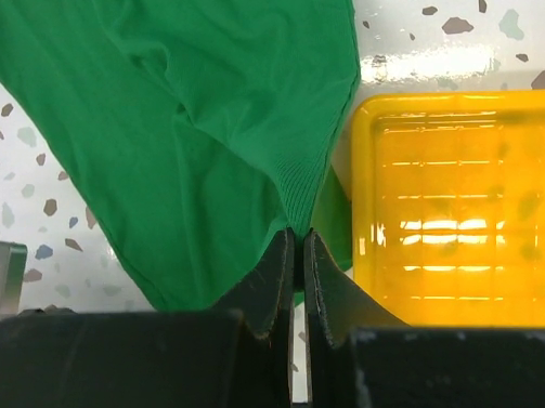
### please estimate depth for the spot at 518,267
306 mm

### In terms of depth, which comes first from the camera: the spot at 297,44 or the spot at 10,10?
the spot at 297,44

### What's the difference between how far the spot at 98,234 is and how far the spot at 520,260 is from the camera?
74 mm

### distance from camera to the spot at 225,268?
352 mm

